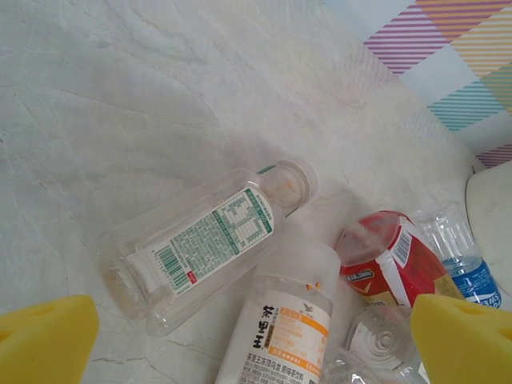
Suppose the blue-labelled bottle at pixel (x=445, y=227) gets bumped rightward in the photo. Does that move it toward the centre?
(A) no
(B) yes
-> A
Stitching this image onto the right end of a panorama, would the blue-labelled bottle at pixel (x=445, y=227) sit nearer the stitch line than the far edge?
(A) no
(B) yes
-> A
